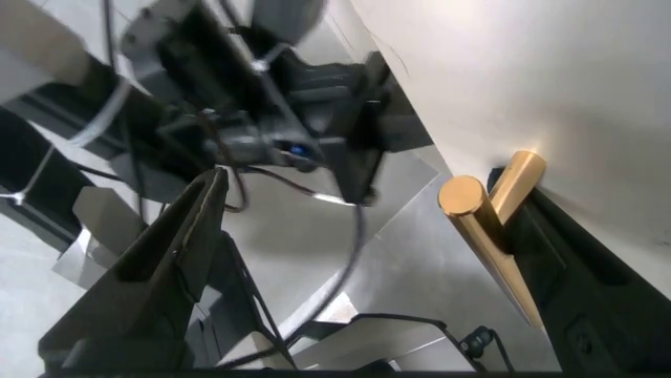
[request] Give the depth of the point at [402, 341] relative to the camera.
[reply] 56.5 cm
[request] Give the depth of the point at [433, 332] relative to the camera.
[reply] 54.8 cm
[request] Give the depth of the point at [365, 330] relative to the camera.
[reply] 61.1 cm
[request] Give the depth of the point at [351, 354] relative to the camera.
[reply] 59.7 cm
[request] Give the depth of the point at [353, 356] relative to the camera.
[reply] 59.3 cm
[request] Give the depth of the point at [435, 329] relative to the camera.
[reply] 55.2 cm
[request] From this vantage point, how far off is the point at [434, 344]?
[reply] 53.8 cm
